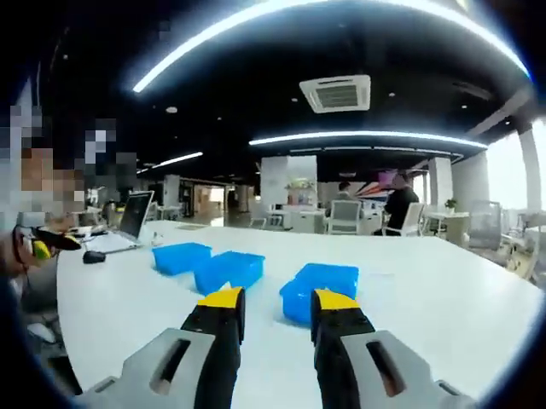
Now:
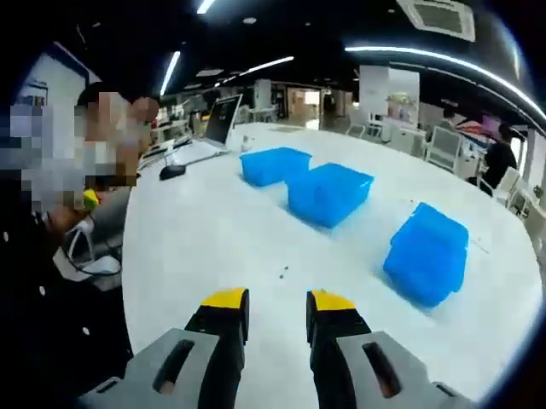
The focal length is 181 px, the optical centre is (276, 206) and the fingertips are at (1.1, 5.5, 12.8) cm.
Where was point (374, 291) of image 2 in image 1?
[280, 333]
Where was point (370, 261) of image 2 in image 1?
[272, 314]
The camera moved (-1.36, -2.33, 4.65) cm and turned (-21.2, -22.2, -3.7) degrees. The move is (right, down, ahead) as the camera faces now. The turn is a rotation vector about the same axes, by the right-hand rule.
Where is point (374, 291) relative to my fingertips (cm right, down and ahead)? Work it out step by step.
In image 1: (280, 333)
Lens distortion: too large to triangulate
Depth by eye ≈ 21.1 cm
Right of the camera ≈ 14.0 cm
Down from the camera ≈ 12.2 cm
From the fingertips = (right, down, depth) - fingertips = (14.0, 12.2, 21.1) - (1.1, 5.5, 12.8) = (12.9, 6.7, 8.3) cm
Between the fingers? no
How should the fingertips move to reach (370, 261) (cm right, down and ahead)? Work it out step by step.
In image 1: (272, 314)
Lens distortion: too large to triangulate
Depth by eye ≈ 27.0 cm
Right of the camera ≈ 16.2 cm
Down from the camera ≈ 9.3 cm
From the fingertips = (right, down, depth) - fingertips = (16.2, 9.3, 27.0) - (1.1, 5.5, 12.8) = (15.1, 3.8, 14.2) cm
Between the fingers? no
